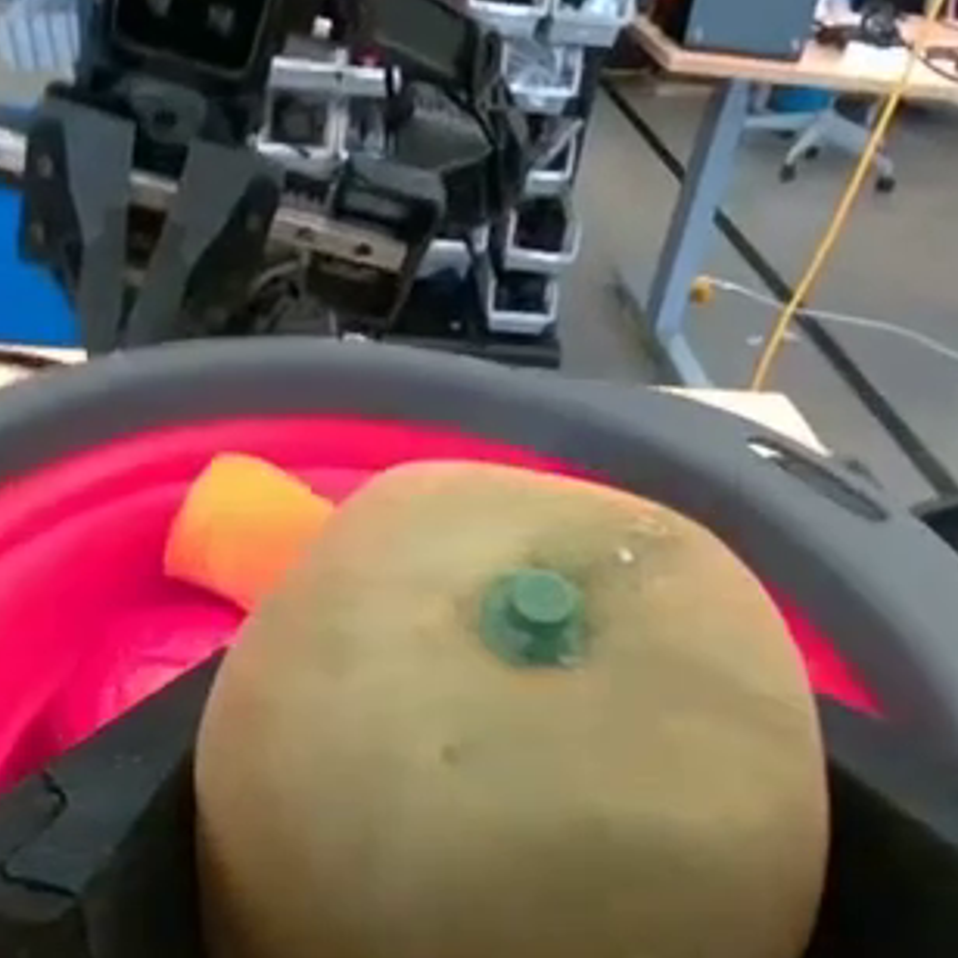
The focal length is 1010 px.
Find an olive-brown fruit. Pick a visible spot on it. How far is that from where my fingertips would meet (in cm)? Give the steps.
Where the fingertips would meet: pixel (462, 684), depth: about 10.9 cm
Olive-brown fruit: pixel (508, 763), depth: about 6.9 cm
Forward = object depth - fingertip depth = 6.9 - 10.9 = -4.0 cm
Right of the fingertips: about -0.1 cm
Down from the fingertips: about -0.1 cm
Distance = sqrt(forward^2 + right^2 + down^2) = sqrt((-4.0)^2 + (-0.1)^2 + (-0.1)^2) = 4.0 cm
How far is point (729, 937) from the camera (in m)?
0.068
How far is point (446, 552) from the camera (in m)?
0.077
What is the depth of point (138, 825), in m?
0.067
